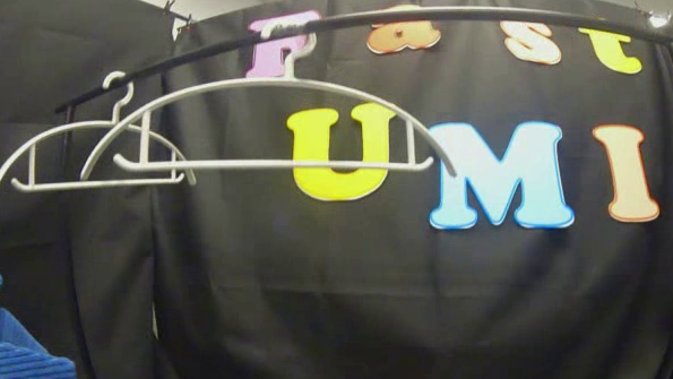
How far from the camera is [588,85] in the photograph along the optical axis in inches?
31.90

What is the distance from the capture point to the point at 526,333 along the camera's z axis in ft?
2.35

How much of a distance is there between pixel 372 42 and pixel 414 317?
0.89m

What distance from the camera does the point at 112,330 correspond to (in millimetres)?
796

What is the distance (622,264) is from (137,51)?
1.66 meters

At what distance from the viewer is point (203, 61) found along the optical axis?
1.19 m

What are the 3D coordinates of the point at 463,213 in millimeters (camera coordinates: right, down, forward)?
(298, 55, 819)

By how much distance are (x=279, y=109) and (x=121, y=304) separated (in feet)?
2.60

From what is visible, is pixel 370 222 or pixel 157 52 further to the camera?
pixel 157 52

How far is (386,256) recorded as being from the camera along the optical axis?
84.0 cm

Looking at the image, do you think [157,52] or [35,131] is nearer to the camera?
[35,131]

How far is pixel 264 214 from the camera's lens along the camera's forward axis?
960mm

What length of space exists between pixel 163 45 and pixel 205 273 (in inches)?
39.43

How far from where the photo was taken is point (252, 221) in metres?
0.96

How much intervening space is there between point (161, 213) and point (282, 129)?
0.48m

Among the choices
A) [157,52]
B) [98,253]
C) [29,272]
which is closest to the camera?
[29,272]

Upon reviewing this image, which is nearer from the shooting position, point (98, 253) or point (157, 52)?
point (98, 253)

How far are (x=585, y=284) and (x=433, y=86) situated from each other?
694 millimetres

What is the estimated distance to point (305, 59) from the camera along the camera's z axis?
1082 mm

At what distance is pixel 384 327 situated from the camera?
79.7cm

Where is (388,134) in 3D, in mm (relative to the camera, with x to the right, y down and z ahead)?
(137, -170, 951)

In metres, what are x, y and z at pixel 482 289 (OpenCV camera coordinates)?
(0.342, 0.249, 0.764)

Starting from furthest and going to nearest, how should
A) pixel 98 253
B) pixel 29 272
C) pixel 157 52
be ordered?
1. pixel 157 52
2. pixel 98 253
3. pixel 29 272
